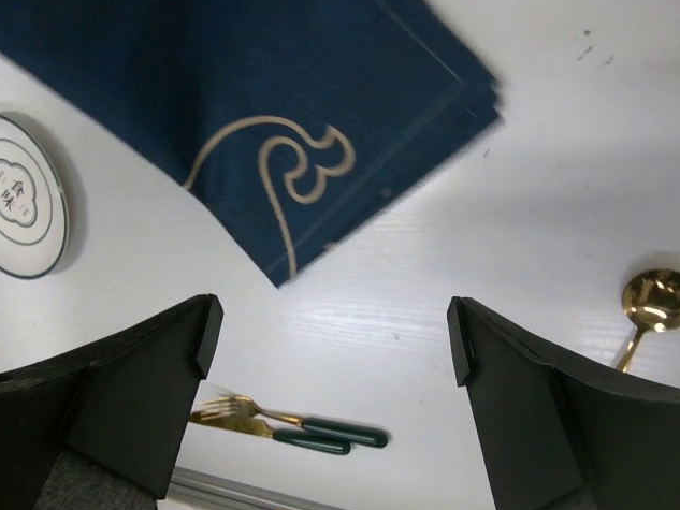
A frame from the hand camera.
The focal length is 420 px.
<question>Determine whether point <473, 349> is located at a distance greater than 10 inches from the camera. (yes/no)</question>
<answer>no</answer>
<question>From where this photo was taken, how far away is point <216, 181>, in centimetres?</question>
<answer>Looks like 36 centimetres.</answer>
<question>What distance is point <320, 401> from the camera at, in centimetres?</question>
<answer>39 centimetres, roughly.</answer>
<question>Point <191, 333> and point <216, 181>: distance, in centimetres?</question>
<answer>Somewhere around 25 centimetres.</answer>
